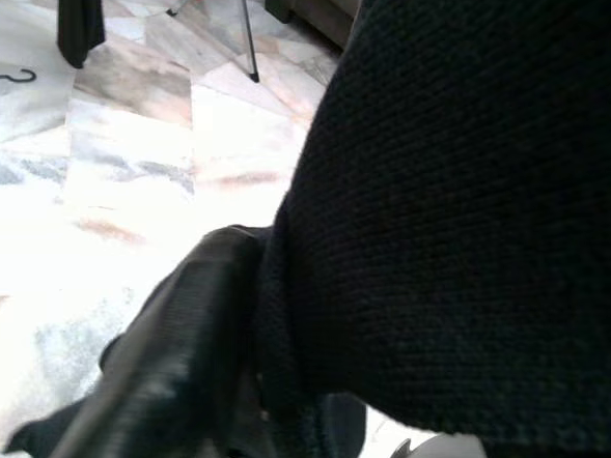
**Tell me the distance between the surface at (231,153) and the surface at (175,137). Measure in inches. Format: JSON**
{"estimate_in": 6.0}

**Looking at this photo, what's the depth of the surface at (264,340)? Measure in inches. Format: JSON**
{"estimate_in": 2.7}

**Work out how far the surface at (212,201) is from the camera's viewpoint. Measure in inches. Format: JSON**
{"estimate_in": 40.8}

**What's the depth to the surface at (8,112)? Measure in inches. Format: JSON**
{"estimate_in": 38.2}

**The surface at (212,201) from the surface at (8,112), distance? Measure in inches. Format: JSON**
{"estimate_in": 19.5}

